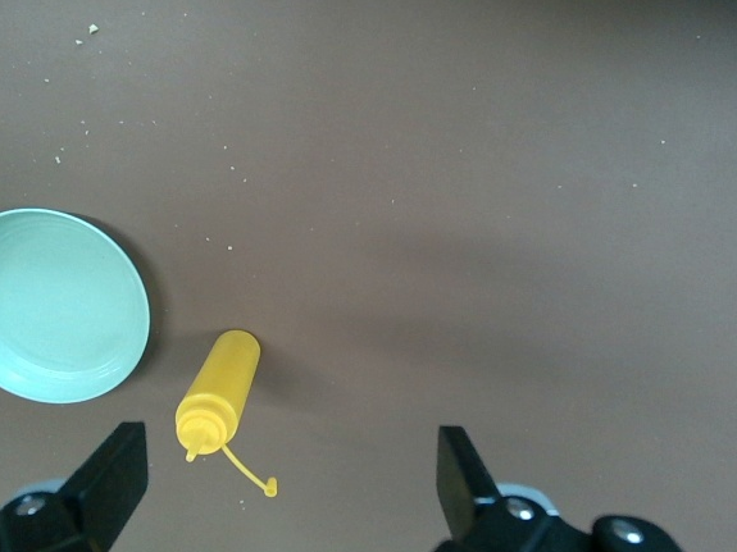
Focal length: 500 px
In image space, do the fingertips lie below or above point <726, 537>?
above
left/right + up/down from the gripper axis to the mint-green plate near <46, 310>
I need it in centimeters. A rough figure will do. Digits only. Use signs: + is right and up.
-27, -3
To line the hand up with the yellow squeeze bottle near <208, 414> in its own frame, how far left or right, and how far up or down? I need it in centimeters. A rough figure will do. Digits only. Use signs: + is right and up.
-7, -7
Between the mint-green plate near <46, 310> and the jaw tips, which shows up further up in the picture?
the mint-green plate near <46, 310>
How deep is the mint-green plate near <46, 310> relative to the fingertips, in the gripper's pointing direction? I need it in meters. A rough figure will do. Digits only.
0.33
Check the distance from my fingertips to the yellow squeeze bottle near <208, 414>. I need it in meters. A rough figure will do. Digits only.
0.21
